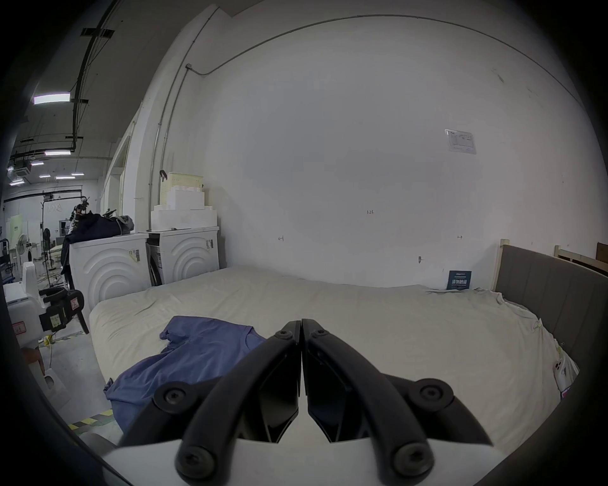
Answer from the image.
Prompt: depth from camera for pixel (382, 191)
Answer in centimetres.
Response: 103.0

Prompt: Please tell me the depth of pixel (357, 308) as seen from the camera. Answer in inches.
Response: 29.7

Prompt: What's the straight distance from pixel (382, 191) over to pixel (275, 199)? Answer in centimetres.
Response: 77.4

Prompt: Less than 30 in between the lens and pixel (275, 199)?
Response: no

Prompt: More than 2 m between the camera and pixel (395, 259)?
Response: no

